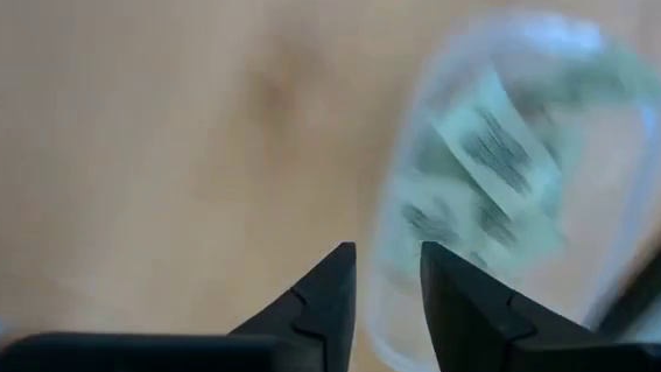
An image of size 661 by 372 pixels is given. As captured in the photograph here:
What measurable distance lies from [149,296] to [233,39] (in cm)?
13.6

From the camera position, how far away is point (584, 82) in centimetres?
17.0

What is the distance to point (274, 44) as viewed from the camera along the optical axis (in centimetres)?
15.9

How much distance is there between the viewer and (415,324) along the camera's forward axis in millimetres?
210

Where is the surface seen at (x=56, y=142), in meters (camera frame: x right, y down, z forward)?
(-0.121, -0.019, 0.169)

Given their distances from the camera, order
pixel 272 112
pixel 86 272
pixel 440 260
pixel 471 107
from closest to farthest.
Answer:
pixel 440 260 < pixel 471 107 < pixel 272 112 < pixel 86 272

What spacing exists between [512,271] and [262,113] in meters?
0.148

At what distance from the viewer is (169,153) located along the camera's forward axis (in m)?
0.172

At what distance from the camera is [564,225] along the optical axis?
194 mm

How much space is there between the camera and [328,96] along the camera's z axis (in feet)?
0.548

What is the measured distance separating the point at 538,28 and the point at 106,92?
18.7 cm

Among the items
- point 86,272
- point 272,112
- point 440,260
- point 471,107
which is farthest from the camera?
point 86,272

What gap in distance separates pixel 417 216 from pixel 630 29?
0.125m

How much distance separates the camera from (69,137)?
0.552 feet

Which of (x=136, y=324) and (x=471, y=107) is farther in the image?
(x=136, y=324)

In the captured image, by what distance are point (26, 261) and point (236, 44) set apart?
149 millimetres

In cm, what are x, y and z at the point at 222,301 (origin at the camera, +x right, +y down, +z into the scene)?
(-5.7, 6.1, 19.9)

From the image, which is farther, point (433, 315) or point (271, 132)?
point (271, 132)

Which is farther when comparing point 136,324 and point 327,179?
point 136,324

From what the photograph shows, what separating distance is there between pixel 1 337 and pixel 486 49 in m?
0.281

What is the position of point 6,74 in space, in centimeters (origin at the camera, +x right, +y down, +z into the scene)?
(-13.3, -4.6, 15.9)

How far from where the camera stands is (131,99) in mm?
164

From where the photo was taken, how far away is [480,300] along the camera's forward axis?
0.069 metres
